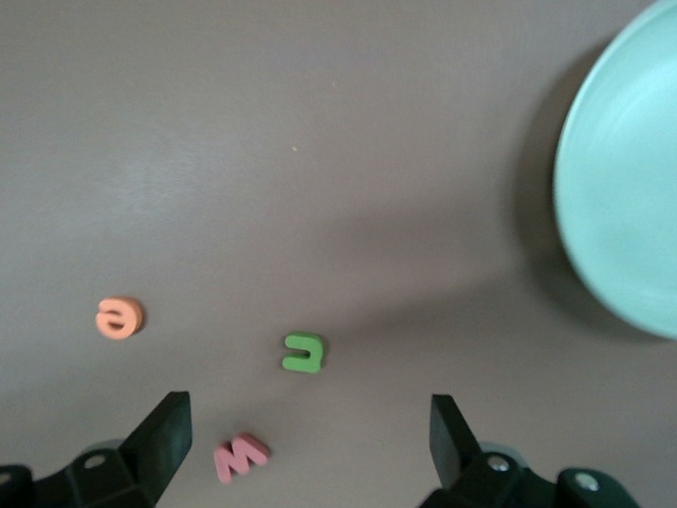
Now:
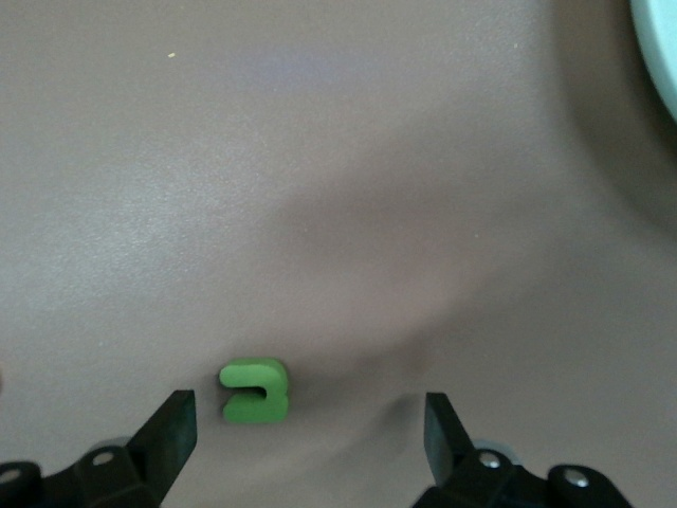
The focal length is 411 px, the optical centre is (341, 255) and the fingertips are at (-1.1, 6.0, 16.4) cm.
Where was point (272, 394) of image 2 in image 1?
[313, 356]
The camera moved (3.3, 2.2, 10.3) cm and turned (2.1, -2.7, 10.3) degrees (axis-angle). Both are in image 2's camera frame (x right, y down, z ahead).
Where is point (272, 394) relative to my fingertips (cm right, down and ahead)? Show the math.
Same point in image 1: (313, 356)
Lens distortion: small
With the camera's turn undone = (313, 356) rotated by (-2.1, 2.7, -10.3) degrees = (352, 374)
Parallax in x = 352 − 272 = 80 px
Pixels from centre = 352 − 341 = 11 px
Depth = (focal length × move right − pixels from centre × move ahead) / parallax = (411 × 3.3 − 11 × 10.3) / 80 = (1356.3 − 113.3) / 80 = 1243 / 80 = 15.5 cm
Right of the camera = (x − centre x) × depth / focal length = (272 − 341) × 15.5 / 411 = -2.6 cm
Down from the camera = (y − centre y) × depth / focal length = (394 − 255) × 15.5 / 411 = 5.2 cm
From the fingertips = (right, down, depth) − fingertips = (-2.6, 5.2, 15.5) − (-1.1, 6.0, 16.4) = (-1.5, -0.8, -0.9) cm
Between the fingers? yes
